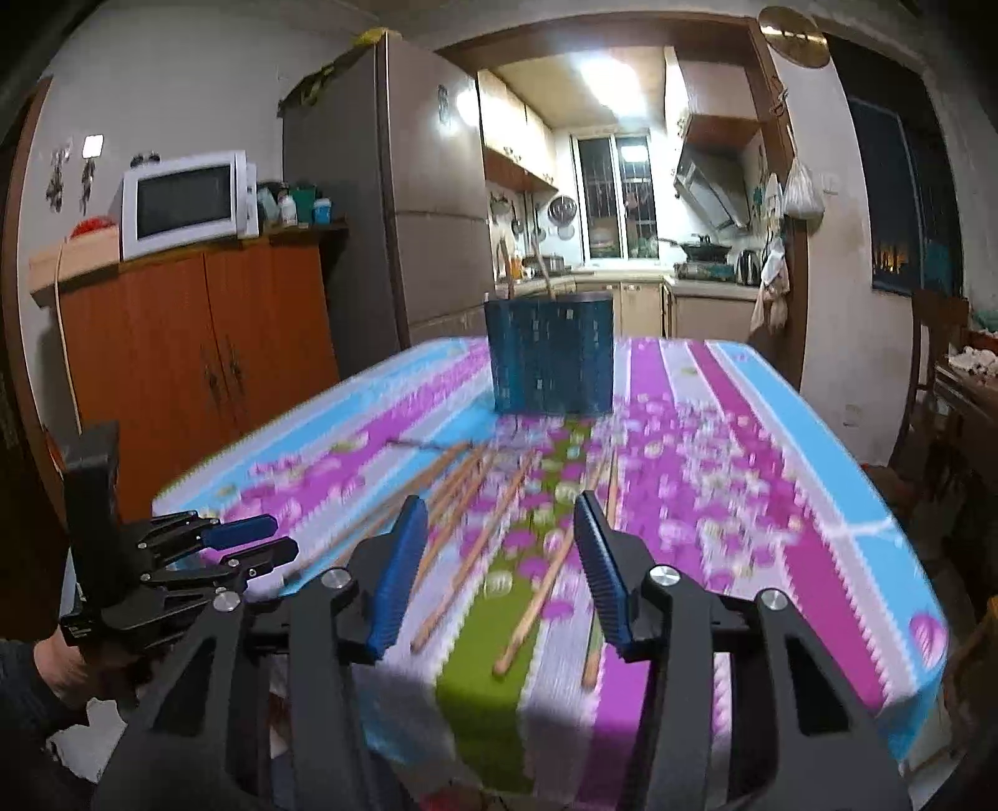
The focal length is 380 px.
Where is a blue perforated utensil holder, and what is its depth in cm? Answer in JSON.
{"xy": [552, 350], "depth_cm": 41.2}
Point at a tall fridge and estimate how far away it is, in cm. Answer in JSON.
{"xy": [390, 139], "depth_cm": 88.2}
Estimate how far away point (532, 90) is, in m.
2.106
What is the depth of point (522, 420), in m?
0.448
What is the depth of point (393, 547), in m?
0.092
